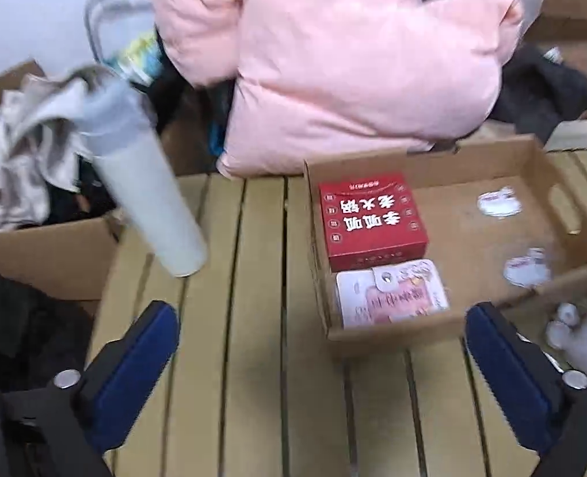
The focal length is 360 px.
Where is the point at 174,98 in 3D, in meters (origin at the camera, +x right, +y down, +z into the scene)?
(-0.221, -0.247, 0.582)

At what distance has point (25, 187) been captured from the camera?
0.49 meters

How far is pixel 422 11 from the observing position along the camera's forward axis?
39.8 centimetres

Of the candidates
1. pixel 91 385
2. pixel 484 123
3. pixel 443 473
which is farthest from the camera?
pixel 484 123

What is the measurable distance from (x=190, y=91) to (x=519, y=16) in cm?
64.3

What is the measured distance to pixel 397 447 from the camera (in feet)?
0.86

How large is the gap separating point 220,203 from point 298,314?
7.65 inches

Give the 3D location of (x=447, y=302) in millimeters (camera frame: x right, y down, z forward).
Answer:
(148, 65, 318)

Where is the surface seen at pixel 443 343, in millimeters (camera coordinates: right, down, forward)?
(143, 105, 313)

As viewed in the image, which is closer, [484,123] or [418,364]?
[418,364]

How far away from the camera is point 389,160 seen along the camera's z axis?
39.3cm

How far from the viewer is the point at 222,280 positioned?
393 millimetres

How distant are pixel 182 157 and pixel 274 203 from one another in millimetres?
251

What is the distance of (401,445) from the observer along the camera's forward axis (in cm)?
26.1

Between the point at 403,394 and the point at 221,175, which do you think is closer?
the point at 403,394

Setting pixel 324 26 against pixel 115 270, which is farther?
pixel 115 270

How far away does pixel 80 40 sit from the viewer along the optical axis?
2.468 ft

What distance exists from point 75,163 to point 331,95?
40.0 centimetres

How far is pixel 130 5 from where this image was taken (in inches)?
27.54

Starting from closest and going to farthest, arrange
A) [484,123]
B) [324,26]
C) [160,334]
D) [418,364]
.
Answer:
[160,334], [418,364], [324,26], [484,123]

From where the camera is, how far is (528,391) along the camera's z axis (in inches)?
2.62

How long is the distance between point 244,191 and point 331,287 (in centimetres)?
19.9

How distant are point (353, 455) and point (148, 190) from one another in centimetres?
29.6
